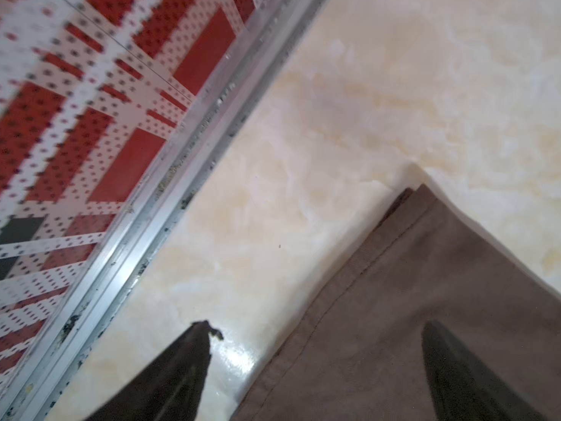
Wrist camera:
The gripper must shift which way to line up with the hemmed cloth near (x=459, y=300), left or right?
right

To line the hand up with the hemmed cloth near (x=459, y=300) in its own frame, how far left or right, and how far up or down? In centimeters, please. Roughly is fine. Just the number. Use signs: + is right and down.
[11, 7]

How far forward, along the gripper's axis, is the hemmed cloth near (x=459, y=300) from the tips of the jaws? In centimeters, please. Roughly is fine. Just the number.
7

